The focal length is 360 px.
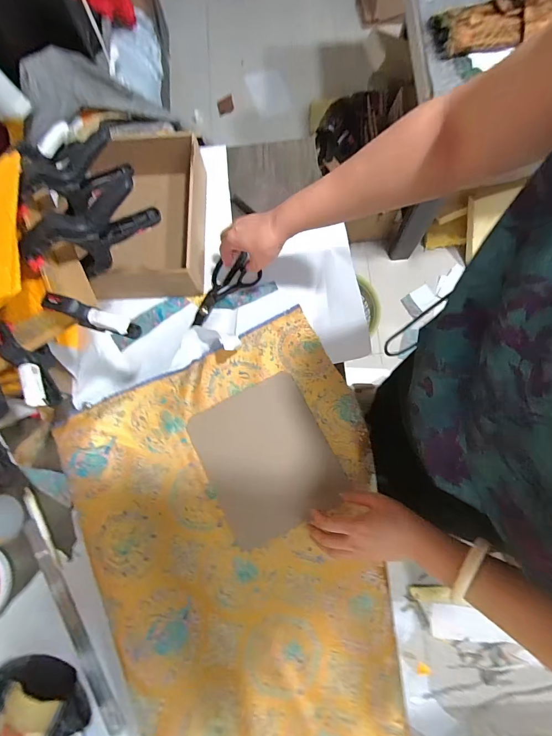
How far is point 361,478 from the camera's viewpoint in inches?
22.19

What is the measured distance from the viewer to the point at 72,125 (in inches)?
32.90

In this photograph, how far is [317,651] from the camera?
1.676 ft

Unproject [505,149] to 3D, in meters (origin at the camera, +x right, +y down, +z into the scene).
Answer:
(0.188, -0.179, 0.293)

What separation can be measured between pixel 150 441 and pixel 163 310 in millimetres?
225

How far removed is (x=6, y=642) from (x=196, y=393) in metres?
0.489

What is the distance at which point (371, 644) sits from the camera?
50.7 centimetres

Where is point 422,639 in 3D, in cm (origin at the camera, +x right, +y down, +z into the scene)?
(43.3, 80.4, 105.9)

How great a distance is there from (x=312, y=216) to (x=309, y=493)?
0.408m

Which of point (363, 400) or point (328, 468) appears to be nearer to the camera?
point (328, 468)

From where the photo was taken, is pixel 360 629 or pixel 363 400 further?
pixel 363 400

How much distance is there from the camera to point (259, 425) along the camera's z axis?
591 mm

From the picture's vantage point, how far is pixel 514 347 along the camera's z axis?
225 mm

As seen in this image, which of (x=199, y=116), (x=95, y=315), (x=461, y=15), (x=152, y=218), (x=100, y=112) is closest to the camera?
(x=95, y=315)

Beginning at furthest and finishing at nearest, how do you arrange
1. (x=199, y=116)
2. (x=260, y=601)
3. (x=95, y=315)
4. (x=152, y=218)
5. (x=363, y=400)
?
1. (x=199, y=116)
2. (x=363, y=400)
3. (x=260, y=601)
4. (x=152, y=218)
5. (x=95, y=315)

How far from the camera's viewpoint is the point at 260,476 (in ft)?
1.895

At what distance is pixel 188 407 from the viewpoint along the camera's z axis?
1.934 feet

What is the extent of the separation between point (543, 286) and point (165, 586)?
543mm

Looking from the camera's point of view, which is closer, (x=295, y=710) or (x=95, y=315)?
(x=95, y=315)

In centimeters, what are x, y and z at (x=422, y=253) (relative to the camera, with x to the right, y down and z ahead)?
(54.4, -42.4, 132.8)

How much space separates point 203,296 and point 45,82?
65.8 cm

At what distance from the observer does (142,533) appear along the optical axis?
1.641 feet

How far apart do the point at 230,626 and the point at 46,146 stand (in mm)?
730
